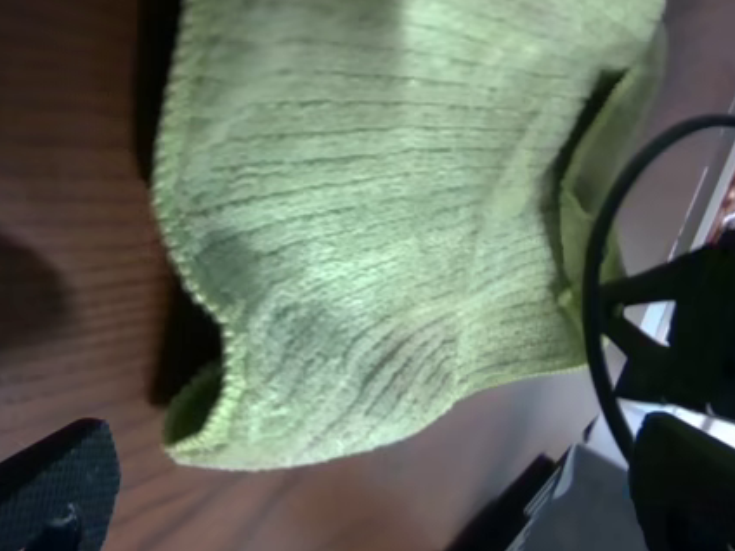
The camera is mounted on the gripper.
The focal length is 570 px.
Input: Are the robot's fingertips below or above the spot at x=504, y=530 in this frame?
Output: In the frame, the robot's fingertips are above the spot at x=504, y=530.
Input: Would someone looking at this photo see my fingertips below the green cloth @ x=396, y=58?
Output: Yes.
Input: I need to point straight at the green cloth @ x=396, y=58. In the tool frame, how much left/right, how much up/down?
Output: It's 0.9 cm right and 5.1 cm up.
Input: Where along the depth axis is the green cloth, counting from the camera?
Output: That's 14.5 cm.
